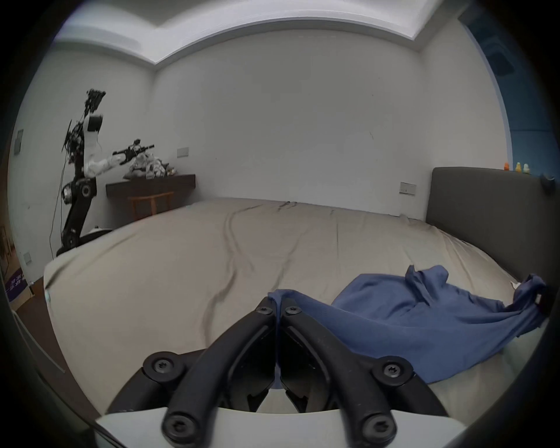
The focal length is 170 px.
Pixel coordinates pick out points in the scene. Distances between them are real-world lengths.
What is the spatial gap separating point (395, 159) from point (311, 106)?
819 mm

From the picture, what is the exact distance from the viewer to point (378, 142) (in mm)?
1096

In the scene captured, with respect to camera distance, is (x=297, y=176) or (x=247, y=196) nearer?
(x=297, y=176)

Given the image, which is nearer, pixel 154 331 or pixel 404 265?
pixel 154 331

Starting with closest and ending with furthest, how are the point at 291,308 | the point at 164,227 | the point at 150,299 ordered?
the point at 291,308 → the point at 150,299 → the point at 164,227

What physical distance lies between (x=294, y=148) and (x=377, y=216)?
84.9 cm

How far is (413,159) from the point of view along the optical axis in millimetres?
1058

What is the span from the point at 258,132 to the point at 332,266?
1.255m

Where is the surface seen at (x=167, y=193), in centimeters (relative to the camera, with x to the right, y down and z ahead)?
(-94.0, -25.8, 116.0)

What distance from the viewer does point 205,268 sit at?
1.309ft

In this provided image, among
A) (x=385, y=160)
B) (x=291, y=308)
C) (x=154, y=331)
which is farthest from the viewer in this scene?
(x=385, y=160)

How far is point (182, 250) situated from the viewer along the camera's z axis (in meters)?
0.478

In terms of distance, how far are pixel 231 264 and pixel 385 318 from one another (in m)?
0.390

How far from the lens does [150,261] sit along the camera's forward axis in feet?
1.267

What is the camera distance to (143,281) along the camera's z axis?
0.298 metres

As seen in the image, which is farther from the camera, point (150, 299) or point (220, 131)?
point (220, 131)

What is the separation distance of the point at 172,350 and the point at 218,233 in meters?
0.507

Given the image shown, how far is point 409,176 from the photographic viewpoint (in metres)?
1.107

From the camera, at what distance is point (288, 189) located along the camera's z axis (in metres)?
1.361

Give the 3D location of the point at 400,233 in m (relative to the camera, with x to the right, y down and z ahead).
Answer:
(0.662, 0.049, 0.760)

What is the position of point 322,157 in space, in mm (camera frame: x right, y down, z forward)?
(336, -538, 1231)

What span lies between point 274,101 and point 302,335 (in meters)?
1.545

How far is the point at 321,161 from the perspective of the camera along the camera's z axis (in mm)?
1242
